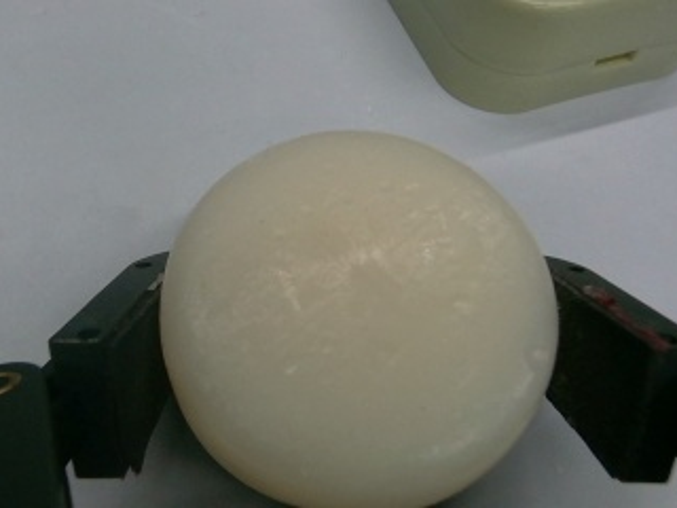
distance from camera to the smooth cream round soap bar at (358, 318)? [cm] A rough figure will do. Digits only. 7
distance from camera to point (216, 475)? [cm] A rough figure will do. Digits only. 9
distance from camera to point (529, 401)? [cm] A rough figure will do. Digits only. 7
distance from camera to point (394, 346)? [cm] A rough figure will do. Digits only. 7
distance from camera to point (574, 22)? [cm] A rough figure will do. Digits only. 12
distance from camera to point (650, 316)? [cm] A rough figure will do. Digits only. 7
